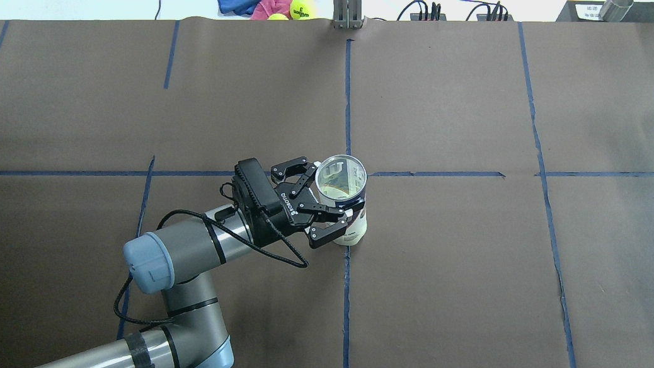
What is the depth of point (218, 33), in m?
1.025
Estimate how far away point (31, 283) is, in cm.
81.5
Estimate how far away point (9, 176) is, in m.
0.890
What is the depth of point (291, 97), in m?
0.962
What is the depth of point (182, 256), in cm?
55.9
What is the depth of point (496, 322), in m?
0.792
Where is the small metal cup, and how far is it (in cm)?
(611, 10), 107.7 cm
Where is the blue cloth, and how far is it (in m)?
(240, 7), 1.178 m
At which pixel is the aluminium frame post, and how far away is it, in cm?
(346, 13), 98.9 cm
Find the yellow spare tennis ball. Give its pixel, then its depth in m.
(299, 9), 1.121 m
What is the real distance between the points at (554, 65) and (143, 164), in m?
0.915
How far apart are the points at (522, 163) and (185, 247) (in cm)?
67.6
